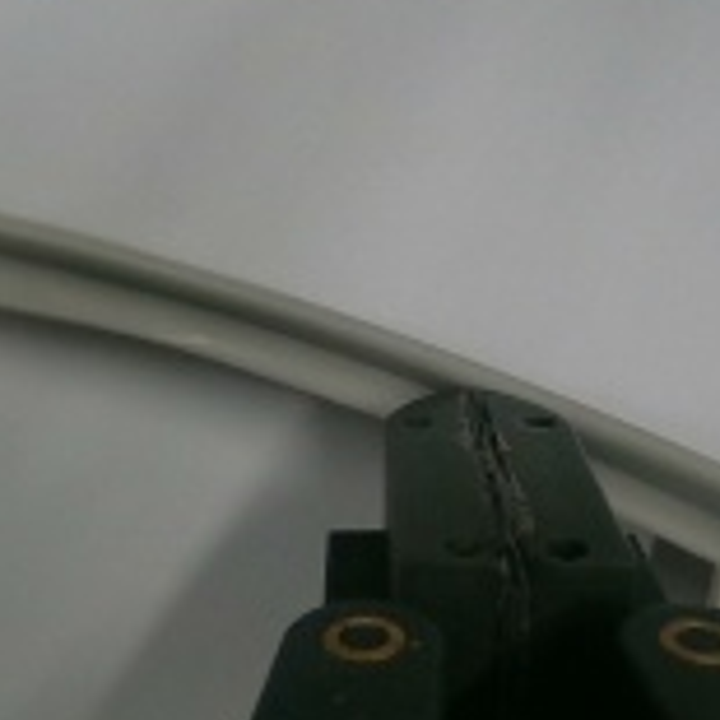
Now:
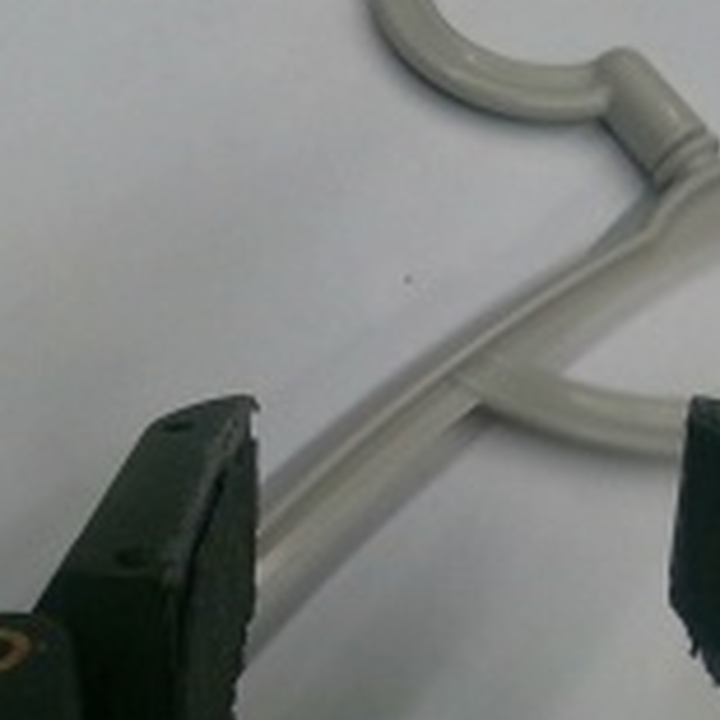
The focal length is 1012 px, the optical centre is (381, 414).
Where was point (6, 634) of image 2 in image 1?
on the gripper
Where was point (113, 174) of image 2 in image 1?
out of view
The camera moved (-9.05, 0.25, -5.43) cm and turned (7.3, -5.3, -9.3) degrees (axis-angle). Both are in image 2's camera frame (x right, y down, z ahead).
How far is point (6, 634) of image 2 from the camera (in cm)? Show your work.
Same point in image 1: it moves with the camera, so can't triangulate
Depth ≈ 7.0 cm
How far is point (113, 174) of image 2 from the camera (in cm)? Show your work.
Same point in image 1: out of view, so can't triangulate
Depth ≈ 18.2 cm
